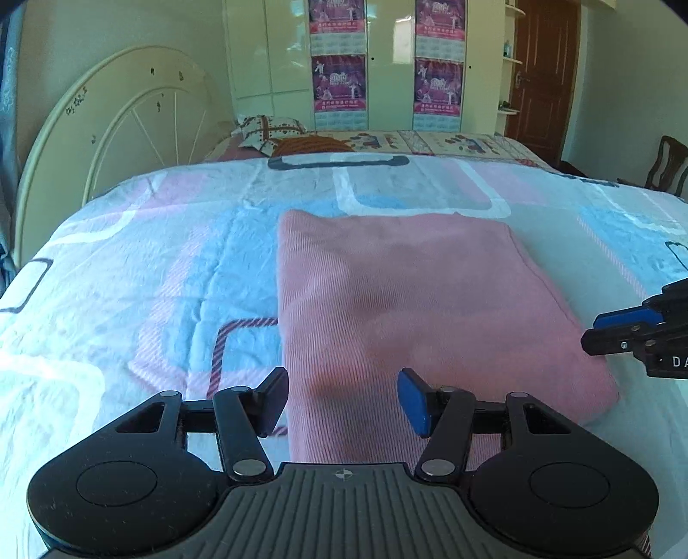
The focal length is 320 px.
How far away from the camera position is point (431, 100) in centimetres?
211.2

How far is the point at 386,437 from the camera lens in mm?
158

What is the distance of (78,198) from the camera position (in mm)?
633

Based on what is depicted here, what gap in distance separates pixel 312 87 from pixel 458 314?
240.8cm

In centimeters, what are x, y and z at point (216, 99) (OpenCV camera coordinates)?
(-81.5, -128.0, 166.8)

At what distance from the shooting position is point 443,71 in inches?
76.49

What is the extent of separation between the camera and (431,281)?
0.266 metres

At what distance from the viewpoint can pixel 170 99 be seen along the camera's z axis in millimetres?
1066

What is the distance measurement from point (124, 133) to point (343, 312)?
1.104 metres

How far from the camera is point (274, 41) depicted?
1.734 meters

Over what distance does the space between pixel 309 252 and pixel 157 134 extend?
120.9 centimetres

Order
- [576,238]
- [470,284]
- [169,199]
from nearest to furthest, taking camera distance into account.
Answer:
[470,284] → [576,238] → [169,199]

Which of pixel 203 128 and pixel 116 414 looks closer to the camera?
pixel 116 414

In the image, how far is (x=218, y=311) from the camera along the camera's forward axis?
28.1 cm

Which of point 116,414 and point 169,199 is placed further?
point 169,199

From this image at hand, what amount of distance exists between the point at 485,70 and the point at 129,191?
2650 mm

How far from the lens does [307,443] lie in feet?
0.529

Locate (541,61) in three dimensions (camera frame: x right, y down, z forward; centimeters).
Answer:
(197.8, -237.9, 209.8)

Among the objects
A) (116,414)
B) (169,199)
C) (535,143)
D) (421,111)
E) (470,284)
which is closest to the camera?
(116,414)

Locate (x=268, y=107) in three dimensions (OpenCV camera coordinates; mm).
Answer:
(-570, -1456, 2098)

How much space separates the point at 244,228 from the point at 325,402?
0.915ft

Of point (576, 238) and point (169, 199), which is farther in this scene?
point (169, 199)

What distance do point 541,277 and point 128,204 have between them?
0.598 m
